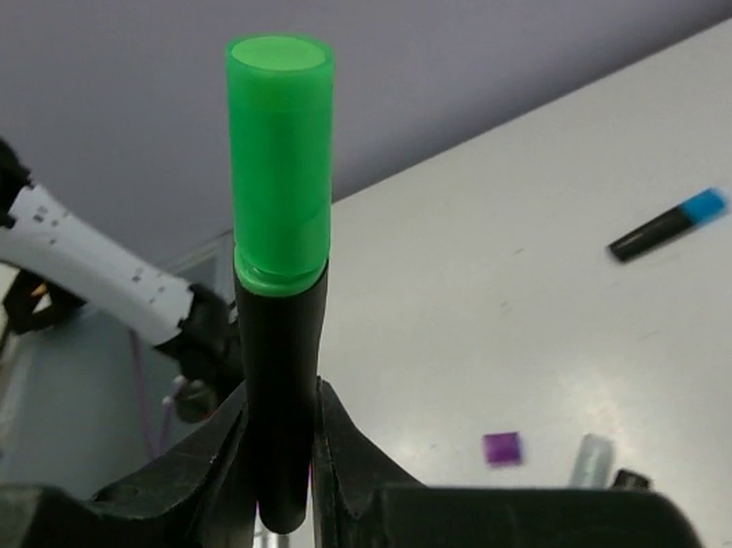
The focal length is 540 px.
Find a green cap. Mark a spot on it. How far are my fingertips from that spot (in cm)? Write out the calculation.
Where the fingertips would meet: pixel (285, 391), depth: about 14.9 cm
Green cap: pixel (281, 74), depth: about 6.7 cm
Forward = object depth - fingertip depth = 6.7 - 14.9 = -8.2 cm
Right of the fingertips: about 0.2 cm
Down from the fingertips: about -5.0 cm
Total distance = sqrt(forward^2 + right^2 + down^2) = sqrt((-8.2)^2 + 0.2^2 + (-5.0)^2) = 9.6 cm
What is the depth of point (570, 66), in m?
0.71
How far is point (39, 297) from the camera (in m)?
1.01
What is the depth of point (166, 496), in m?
0.07
